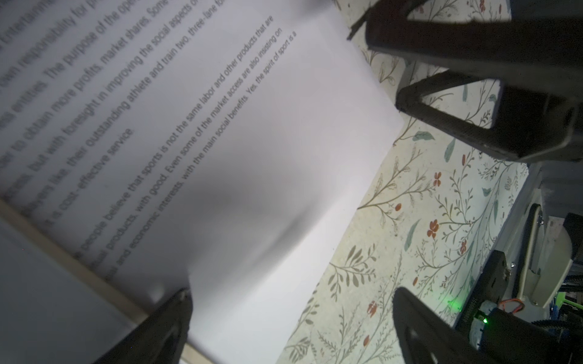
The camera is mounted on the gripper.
In this photo, of point (527, 334) and point (159, 295), the more distant one is point (527, 334).
Seen from the camera, point (191, 165) lies at a depth of 9 centimeters.
The picture puts point (313, 192) at a depth of 13 centimeters.
The camera sees point (394, 316) at a depth of 9 centimeters.
The estimated distance from point (191, 165) to point (313, 192) is 7 centimeters.
From where the picture was taken, point (498, 217) is about 29 centimeters away.
Relative to the camera, point (431, 117) sits at a depth of 15 centimeters.
